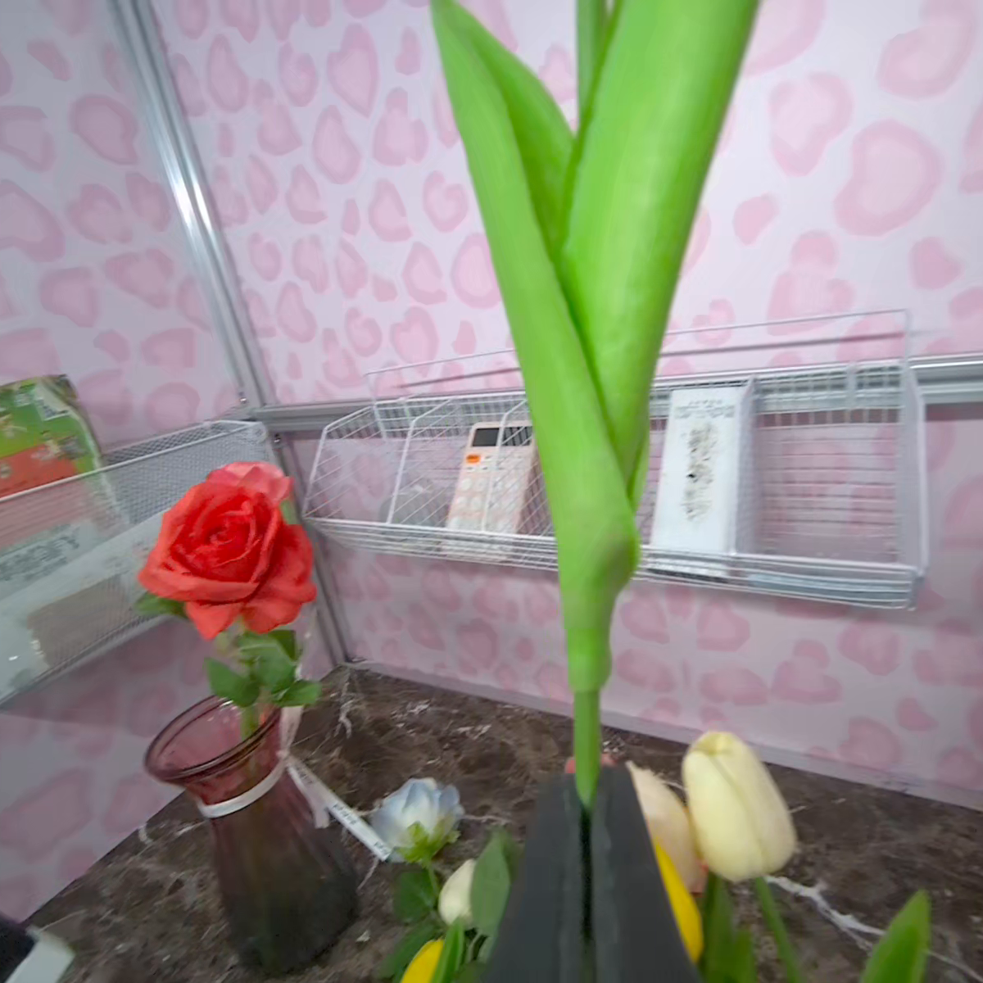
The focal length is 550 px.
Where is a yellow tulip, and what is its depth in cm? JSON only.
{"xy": [744, 831], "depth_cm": 19.5}
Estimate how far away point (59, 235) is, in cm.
62.1
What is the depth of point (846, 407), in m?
0.443
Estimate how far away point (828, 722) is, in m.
0.589
